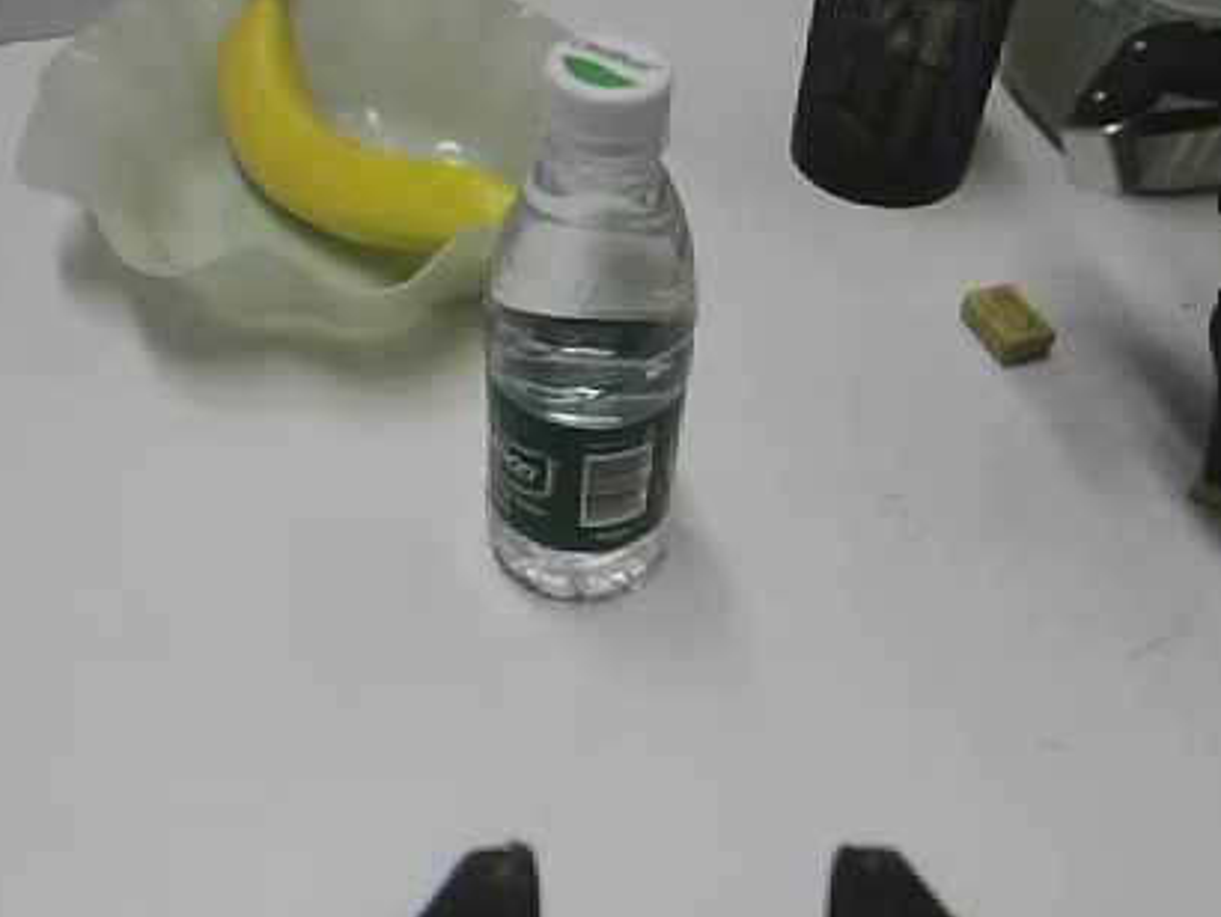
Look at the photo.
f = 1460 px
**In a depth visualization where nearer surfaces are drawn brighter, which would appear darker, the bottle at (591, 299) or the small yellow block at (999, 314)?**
the small yellow block

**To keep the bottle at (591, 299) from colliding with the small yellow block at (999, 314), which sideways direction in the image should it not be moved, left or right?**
right

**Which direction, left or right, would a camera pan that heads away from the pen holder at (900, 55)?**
left

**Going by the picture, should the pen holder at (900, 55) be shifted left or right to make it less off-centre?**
left

